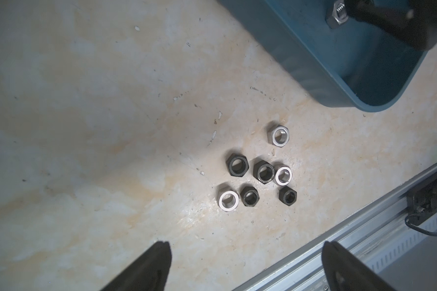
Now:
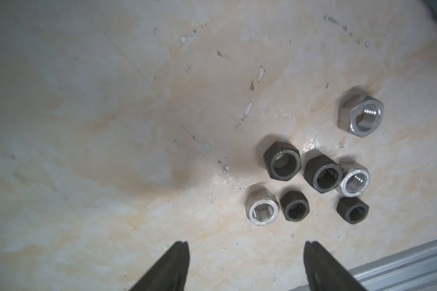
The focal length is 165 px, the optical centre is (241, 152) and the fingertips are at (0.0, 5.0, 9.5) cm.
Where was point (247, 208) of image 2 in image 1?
[217, 202]
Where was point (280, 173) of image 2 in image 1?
[237, 172]
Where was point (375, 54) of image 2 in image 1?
[280, 104]
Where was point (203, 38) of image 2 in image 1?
[186, 98]
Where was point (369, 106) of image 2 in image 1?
[280, 130]
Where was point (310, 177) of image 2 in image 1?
[255, 173]
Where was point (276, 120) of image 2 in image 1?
[231, 140]
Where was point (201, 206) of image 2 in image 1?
[185, 203]
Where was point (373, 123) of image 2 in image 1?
[286, 139]
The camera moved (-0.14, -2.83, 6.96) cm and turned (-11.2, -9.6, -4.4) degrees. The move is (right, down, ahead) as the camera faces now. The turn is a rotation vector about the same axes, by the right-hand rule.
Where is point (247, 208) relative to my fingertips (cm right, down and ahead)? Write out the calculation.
Match in image 1: (217, 202)
Lens distortion: small
With the camera's turn undone = (217, 202) rotated by (11.2, 9.6, 4.4) degrees = (243, 167)
Shift in y = 167 - 208 = -41 px
Pixels from centre = 167 - 152 = 15 px
Depth = (focal length × move down - pixels from centre × move ahead) / shift = (165 × (-2.83) - 15 × 6.96) / (-41) = (-466.95 - 104.4) / (-41) = -571.35 / (-41) = 13.9 cm
Right of the camera ≈ 0.5 cm
Down from the camera ≈ 4.4 cm
Offset = (right, down, depth) - fingertips = (0.5, 4.4, 13.9) - (0.0, 5.0, 9.5) = (0.5, -0.6, 4.4) cm
Between the fingers? no
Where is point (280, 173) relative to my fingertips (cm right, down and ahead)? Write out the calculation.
Match in image 1: (237, 172)
Lens distortion: small
With the camera's turn undone = (237, 172) rotated by (11.2, 9.6, 4.4) degrees = (265, 140)
Shift in y = 140 - 173 = -33 px
Pixels from centre = 140 - 152 = -12 px
Depth = (focal length × move down - pixels from centre × move ahead) / shift = (165 × (-2.83) - (-12) × 6.96) / (-33) = (-466.95 - (-83.52)) / (-33) = -383.43 / (-33) = 11.6 cm
Right of the camera = (x - centre x) × depth / focal length = (280 - 241) × 11.6 / 165 = 2.7 cm
Down from the camera = (y - centre y) × depth / focal length = (173 - 152) × 11.6 / 165 = 1.5 cm
Offset = (right, down, depth) - fingertips = (2.7, 1.5, 11.6) - (0.0, 5.0, 9.5) = (2.7, -3.5, 2.1) cm
Between the fingers? no
